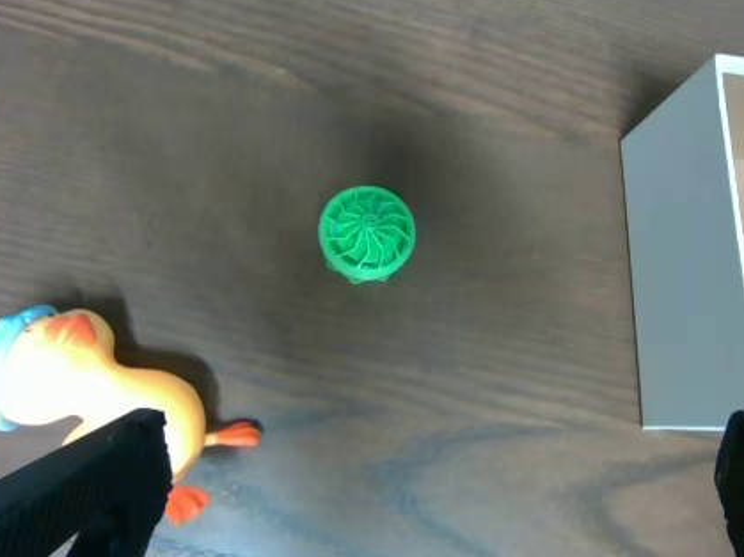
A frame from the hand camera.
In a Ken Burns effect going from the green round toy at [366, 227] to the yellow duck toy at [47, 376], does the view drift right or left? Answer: Left.
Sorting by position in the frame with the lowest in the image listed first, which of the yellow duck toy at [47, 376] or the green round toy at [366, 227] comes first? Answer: The yellow duck toy.
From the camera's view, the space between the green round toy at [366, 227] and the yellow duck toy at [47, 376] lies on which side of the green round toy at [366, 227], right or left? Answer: Left.
